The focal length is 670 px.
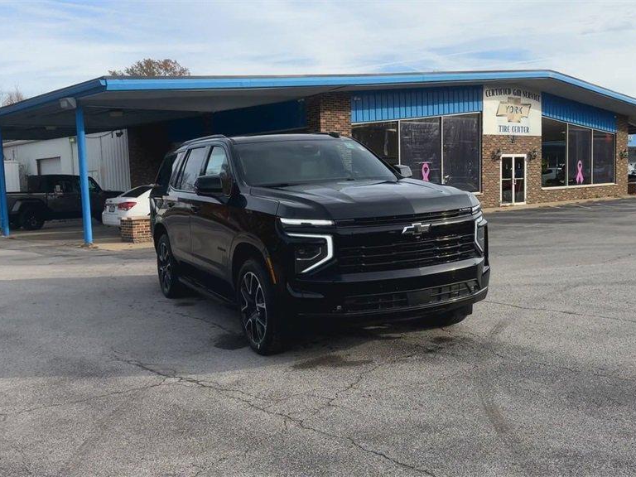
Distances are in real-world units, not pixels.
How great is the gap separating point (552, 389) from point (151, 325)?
4.31 m

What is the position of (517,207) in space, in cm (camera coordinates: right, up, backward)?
(774, 120, -2601)

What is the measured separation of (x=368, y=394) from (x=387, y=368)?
0.60 m

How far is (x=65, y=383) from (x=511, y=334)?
395cm

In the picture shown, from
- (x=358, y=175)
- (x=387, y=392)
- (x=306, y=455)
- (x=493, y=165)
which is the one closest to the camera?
(x=306, y=455)

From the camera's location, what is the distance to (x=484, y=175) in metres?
25.5

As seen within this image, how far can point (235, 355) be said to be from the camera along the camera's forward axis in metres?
5.92

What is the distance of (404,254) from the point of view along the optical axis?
5.35m

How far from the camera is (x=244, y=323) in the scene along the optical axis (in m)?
6.11

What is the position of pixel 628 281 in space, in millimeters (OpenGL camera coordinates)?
(4091, -562, -8876)

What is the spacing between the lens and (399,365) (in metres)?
5.43

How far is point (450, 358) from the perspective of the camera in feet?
18.4

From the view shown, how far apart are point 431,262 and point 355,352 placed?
108 centimetres

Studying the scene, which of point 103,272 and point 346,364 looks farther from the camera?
point 103,272

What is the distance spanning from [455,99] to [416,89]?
2.18 m

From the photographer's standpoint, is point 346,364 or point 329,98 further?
point 329,98

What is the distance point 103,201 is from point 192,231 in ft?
54.6

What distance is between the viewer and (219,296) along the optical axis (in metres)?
6.89

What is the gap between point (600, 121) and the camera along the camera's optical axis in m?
31.7

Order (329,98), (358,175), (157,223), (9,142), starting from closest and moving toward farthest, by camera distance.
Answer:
(358,175)
(157,223)
(329,98)
(9,142)

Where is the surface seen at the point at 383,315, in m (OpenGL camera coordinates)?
(0.51, -0.60, -5.26)

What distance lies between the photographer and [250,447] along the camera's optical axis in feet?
13.0

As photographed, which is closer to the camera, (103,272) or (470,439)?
(470,439)
